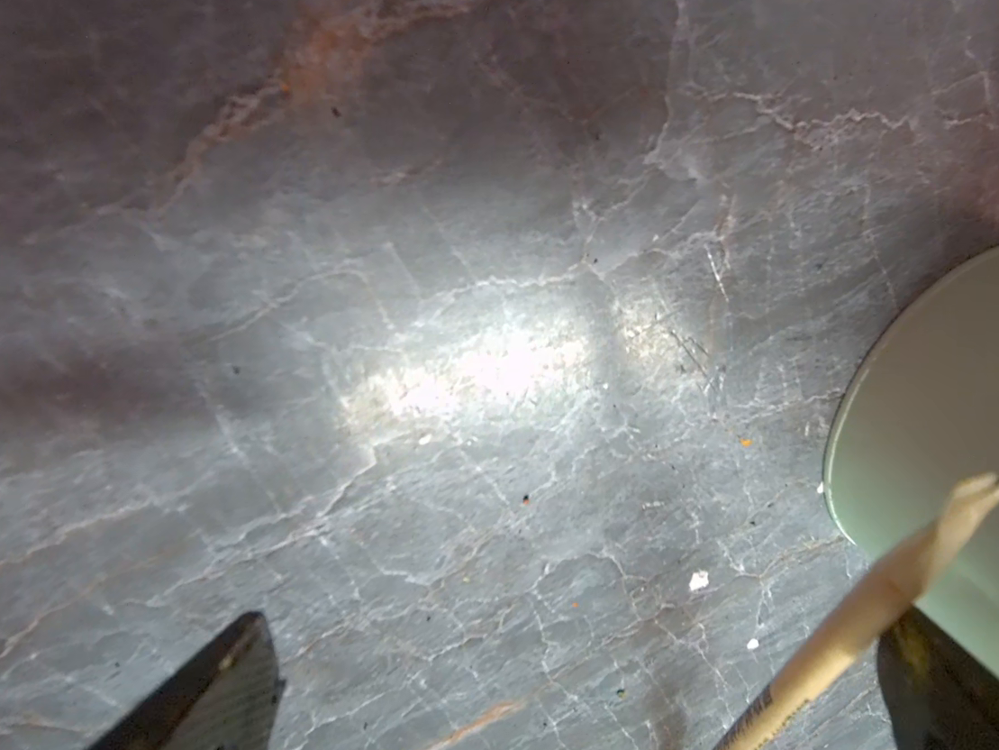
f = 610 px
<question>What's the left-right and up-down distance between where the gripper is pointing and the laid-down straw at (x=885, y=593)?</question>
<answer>About 4.7cm to the right and 0.8cm up.</answer>
